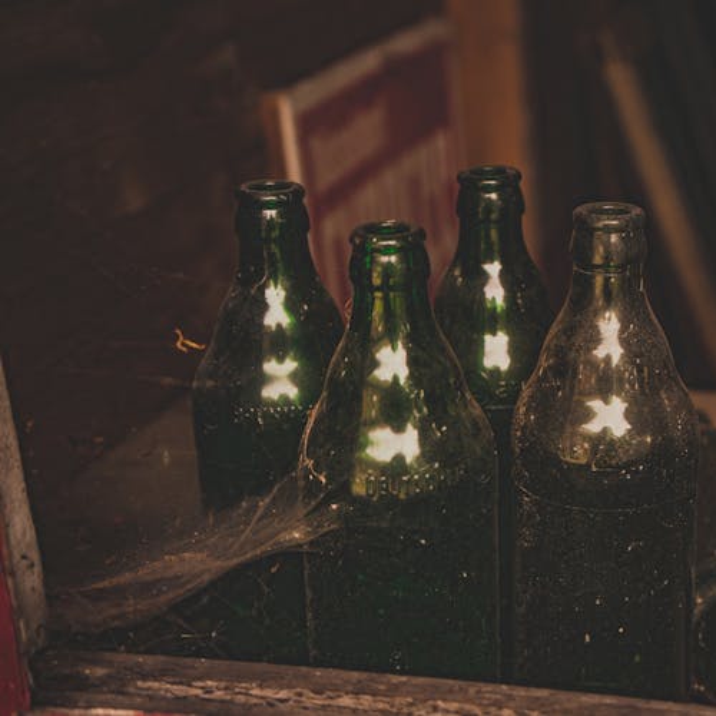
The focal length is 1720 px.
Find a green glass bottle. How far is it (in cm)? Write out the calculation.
Location: (496, 325)
Opposite edges: (487, 166), (509, 665)
Span in pixels = sqrt((509 - 487)^2 + (665 - 166)^2) = 499 px
Real span: about 22.9 cm
Depth = focal length * real span / span in pixels = 1720 * 22.9 / 499 = 78.9 cm
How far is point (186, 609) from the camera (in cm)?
77.1
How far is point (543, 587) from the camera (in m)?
0.73
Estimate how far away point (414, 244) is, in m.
0.69
